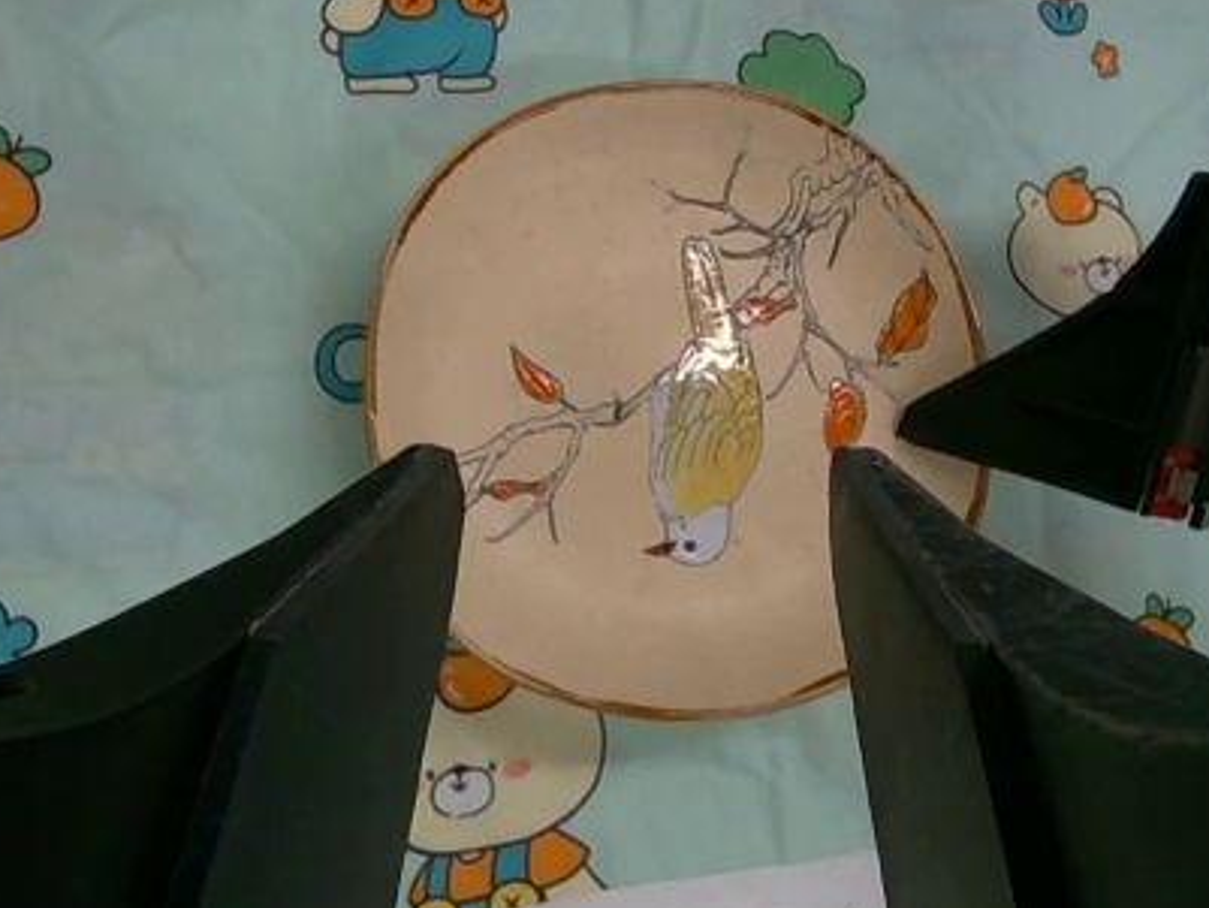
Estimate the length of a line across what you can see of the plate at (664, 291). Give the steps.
Actual size: about 19.8 cm
Edges: (675, 82), (675, 716)
Size in the image = 716 - 82 = 634 px
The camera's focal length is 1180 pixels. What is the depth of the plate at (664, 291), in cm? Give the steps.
Distance = focal length * actual size / size in the image = 1180 * 19.8 / 634 = 36.9 cm
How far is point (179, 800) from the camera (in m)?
0.070
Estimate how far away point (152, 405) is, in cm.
36.4
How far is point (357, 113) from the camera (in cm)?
40.4
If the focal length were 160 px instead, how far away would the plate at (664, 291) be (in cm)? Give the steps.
Distance = focal length * actual size / size in the image = 160 * 19.8 / 634 = 5.0 cm
